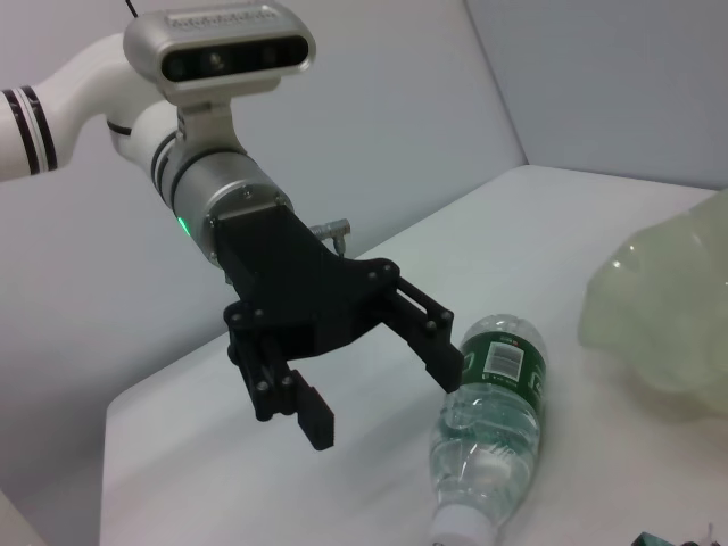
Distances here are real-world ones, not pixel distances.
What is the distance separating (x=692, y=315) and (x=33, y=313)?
688 mm

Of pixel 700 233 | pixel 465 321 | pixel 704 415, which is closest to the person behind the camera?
pixel 704 415

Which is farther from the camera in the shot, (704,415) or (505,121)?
(505,121)

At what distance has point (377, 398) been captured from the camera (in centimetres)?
55.8

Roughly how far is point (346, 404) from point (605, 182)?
0.38 meters

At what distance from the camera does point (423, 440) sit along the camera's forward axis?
1.587 ft

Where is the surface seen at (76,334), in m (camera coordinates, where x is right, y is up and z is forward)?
(-0.347, -0.071, 0.818)

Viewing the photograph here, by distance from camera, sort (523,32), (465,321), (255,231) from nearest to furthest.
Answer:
(255,231) < (465,321) < (523,32)

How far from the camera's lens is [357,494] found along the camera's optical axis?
464mm

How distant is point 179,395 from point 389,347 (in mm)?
252

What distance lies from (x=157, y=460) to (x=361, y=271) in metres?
0.39

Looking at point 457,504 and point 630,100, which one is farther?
point 630,100

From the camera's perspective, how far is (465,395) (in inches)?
15.84

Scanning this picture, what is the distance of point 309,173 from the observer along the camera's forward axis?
857 millimetres

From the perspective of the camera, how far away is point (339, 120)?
84.5cm

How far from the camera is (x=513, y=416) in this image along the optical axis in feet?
1.28

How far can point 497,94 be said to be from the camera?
876 millimetres

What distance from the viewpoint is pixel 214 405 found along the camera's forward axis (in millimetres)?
676

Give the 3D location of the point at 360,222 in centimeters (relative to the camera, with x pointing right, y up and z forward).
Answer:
(-1.5, 6.8, 89.2)

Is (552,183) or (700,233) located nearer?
(700,233)

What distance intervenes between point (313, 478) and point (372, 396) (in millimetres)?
89

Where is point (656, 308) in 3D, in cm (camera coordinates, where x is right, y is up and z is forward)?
(18.9, -2.3, 46.0)

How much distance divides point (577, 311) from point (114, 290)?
0.54m
